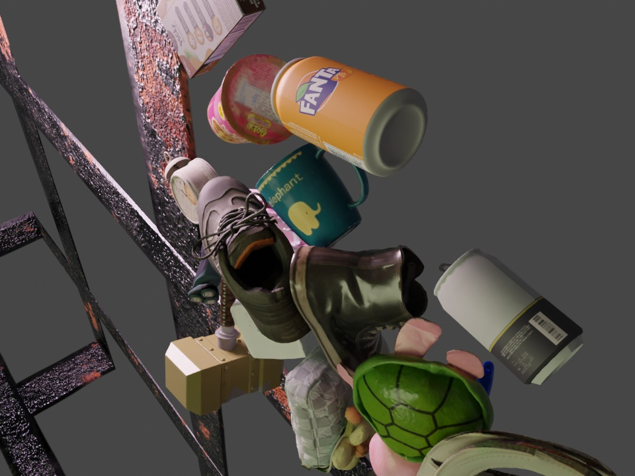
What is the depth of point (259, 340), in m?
0.868
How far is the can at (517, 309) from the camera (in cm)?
52.3
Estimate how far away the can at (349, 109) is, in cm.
56.2
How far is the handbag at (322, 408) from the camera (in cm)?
86.4
